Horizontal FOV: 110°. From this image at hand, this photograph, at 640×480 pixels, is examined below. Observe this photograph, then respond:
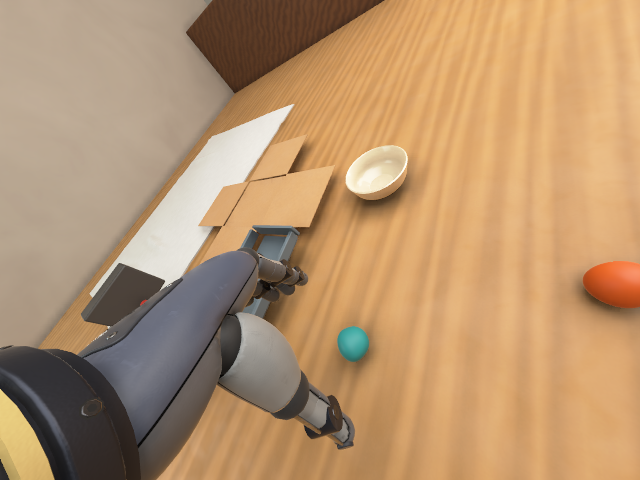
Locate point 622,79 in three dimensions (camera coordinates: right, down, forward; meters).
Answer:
(0.397, -0.211, 0.297)

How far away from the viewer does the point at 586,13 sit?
382 millimetres

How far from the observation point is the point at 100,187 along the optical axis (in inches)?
45.01

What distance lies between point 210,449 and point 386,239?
16.04 inches

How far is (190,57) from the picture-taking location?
4.734 ft

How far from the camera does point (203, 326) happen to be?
0.078m

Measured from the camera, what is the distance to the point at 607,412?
17.5cm

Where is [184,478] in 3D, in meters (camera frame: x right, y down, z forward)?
(-0.197, 0.347, 0.329)

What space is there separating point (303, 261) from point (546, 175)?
1.210 ft

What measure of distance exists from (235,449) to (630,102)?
0.678 metres

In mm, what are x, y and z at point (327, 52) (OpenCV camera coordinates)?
(34, -848, 1021)

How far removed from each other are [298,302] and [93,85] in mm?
1556

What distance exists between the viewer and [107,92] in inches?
45.17

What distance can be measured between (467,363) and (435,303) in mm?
67

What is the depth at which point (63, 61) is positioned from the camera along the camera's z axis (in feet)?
3.374

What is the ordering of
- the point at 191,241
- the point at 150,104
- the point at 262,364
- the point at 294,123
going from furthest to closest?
the point at 150,104, the point at 294,123, the point at 191,241, the point at 262,364

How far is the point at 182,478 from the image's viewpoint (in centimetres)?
33.0

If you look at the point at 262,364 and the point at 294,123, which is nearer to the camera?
the point at 262,364

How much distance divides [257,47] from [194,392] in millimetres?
1775

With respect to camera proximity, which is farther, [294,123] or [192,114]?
[192,114]

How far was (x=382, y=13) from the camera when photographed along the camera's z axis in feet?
2.978

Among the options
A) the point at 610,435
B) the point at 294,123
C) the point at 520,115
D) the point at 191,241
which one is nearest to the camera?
the point at 610,435

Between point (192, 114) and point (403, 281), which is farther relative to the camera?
point (192, 114)
